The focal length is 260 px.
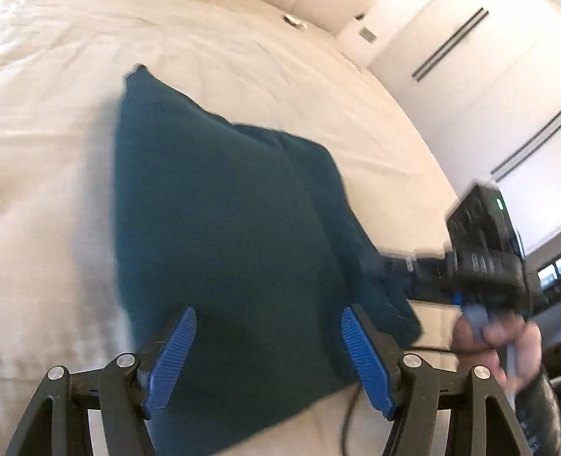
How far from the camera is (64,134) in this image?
242 millimetres

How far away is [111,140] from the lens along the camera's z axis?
0.919ft

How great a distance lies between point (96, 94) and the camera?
1.004 feet

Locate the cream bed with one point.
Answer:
(22, 187)

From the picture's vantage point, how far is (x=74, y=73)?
30.3 cm

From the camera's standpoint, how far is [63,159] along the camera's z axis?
0.747 ft

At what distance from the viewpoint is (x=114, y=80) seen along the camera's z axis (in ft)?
1.14

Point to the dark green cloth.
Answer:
(225, 238)
